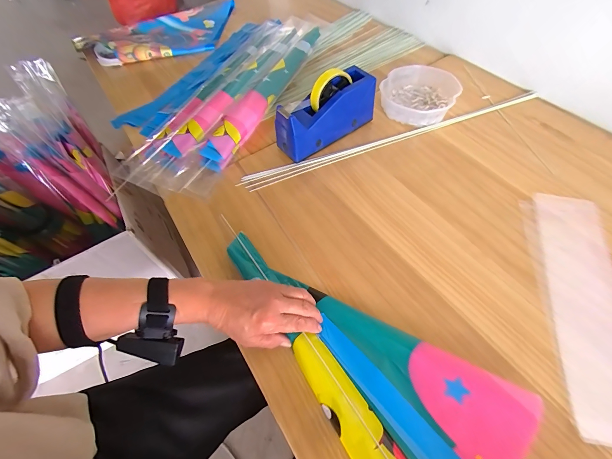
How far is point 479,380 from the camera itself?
33.2 cm

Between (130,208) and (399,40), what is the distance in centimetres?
84.2

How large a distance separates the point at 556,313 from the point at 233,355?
17.46 inches

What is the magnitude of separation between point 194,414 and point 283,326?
0.169m

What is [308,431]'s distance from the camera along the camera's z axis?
340mm

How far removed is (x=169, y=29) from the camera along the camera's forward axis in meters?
1.022

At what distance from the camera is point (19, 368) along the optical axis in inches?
10.41

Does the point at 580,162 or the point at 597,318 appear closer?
the point at 597,318

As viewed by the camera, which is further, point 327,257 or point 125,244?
point 125,244

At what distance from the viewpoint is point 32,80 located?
0.712 metres

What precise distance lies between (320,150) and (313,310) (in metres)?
0.332

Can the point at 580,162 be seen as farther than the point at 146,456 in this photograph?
Yes

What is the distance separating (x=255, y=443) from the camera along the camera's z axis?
2.544 ft

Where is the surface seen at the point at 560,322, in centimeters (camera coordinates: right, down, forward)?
(33.4, 12.2, 38.5)

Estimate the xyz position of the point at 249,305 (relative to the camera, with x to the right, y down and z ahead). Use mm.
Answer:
(-66, 88, 341)

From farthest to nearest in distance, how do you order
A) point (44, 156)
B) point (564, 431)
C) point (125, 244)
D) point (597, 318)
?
point (44, 156) > point (125, 244) > point (597, 318) > point (564, 431)

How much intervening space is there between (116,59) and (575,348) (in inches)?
47.55

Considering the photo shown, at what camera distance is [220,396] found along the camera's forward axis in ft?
1.275

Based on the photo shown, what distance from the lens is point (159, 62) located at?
89.8 centimetres

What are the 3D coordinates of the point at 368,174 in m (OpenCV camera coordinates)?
(0.115, -0.102, 0.539)

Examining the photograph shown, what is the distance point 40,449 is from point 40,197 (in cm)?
82.7

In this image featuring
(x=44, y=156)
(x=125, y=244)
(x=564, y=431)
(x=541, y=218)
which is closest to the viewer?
(x=564, y=431)

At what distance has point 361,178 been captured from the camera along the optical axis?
532mm
